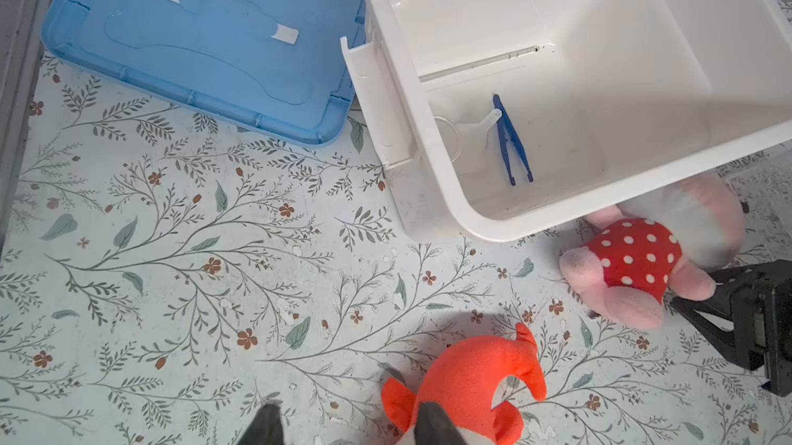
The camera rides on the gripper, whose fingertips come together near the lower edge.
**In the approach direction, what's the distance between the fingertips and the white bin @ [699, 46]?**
The white bin @ [699, 46] is 29.7 cm ahead.

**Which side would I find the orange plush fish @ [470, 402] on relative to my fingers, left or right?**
Hmm, right.

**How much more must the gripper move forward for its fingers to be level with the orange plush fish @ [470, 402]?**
Estimated 13.7 cm.

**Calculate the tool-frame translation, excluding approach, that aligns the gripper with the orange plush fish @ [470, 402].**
Aligning the claw with the orange plush fish @ [470, 402] in the tool frame takes 9.9 cm to the right and 16.9 cm down.

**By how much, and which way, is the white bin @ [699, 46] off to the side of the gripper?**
For the white bin @ [699, 46]: 32.6 cm to the right.

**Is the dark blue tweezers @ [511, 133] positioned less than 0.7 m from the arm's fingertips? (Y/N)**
Y

